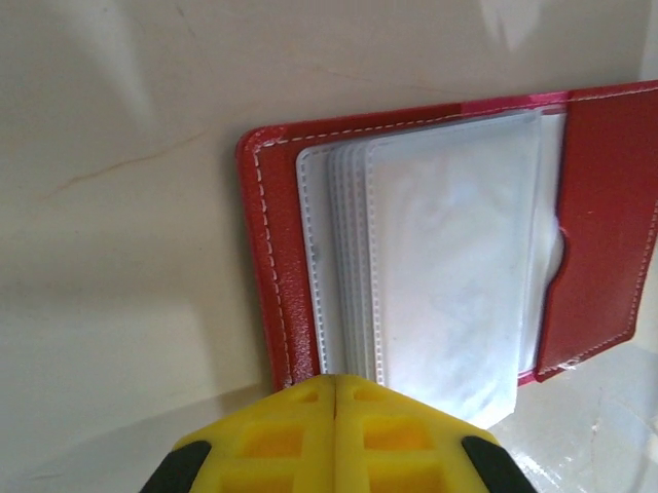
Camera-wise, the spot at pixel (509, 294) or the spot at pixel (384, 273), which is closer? spot at pixel (384, 273)
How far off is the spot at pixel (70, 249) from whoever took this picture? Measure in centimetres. 7.0
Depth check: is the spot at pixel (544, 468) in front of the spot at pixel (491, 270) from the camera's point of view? No.
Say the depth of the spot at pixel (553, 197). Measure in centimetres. 12.6
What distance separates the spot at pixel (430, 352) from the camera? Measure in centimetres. 10.6
